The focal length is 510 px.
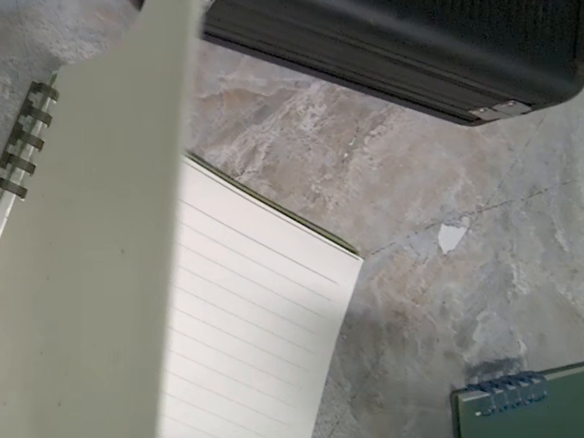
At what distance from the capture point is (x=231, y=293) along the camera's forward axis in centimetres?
25.5

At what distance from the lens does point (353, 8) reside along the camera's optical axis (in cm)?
22.5

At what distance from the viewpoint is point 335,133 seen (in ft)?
0.966

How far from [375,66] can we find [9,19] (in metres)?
0.171

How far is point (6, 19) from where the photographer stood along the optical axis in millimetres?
202

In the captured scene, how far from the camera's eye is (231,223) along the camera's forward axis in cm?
25.7

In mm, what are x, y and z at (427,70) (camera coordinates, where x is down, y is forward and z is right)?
(-63, 265, 56)

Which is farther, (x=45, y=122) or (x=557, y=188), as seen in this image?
(x=557, y=188)

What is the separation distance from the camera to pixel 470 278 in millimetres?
340

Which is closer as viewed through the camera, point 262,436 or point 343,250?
point 262,436

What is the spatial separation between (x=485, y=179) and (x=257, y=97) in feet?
0.496

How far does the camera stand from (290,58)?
26.3cm

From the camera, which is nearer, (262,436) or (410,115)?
(262,436)

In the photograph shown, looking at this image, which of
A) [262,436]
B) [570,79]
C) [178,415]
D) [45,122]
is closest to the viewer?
[45,122]

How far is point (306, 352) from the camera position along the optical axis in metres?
0.277

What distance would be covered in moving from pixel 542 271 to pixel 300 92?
187 millimetres

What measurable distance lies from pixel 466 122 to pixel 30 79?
235 mm

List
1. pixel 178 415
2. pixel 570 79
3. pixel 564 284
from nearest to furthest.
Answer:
pixel 178 415
pixel 570 79
pixel 564 284

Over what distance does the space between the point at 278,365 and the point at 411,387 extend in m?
0.084

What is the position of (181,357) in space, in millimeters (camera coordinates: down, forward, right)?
(62, 241, -53)

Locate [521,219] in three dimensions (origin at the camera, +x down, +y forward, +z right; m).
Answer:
(0.001, 0.364, 0.127)

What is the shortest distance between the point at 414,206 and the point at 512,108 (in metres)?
0.062

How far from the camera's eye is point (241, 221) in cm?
26.0
